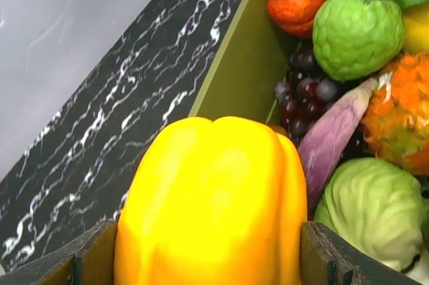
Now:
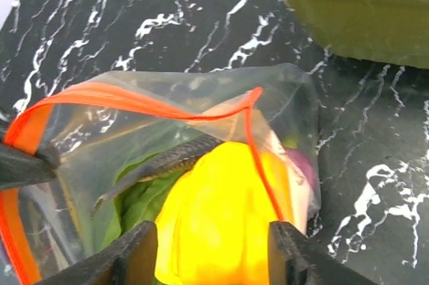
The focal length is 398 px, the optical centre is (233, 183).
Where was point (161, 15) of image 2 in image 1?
hidden
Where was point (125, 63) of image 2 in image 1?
hidden
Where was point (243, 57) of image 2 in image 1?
hidden
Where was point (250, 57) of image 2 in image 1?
hidden
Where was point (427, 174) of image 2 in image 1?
out of view
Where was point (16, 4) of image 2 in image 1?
[27, 153]
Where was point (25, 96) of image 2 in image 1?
[15, 236]
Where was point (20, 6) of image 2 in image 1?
[29, 156]
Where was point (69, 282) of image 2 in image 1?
on the gripper
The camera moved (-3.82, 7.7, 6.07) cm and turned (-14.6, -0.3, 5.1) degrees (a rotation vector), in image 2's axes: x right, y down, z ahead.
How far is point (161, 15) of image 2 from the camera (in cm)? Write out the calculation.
Same point in image 1: hidden, so can't triangulate
Estimated depth: about 46.7 cm
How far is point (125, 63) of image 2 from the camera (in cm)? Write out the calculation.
Same point in image 1: hidden, so can't triangulate
Estimated depth: about 48.2 cm
